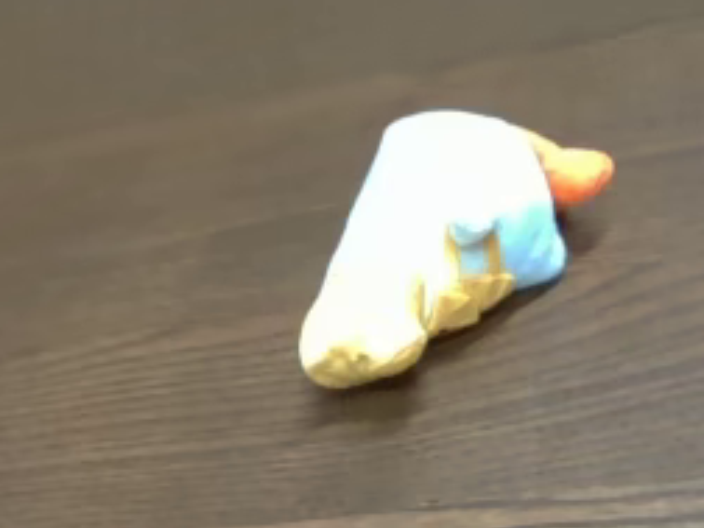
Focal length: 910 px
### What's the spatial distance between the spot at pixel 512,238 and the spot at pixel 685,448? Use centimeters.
10.4 cm

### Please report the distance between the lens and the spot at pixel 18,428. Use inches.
15.4 in

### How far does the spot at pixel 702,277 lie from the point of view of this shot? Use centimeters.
37.1 cm

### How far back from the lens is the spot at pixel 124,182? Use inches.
22.4 in

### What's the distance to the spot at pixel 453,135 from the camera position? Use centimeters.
36.8 cm

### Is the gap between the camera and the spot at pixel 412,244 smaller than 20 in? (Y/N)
Y

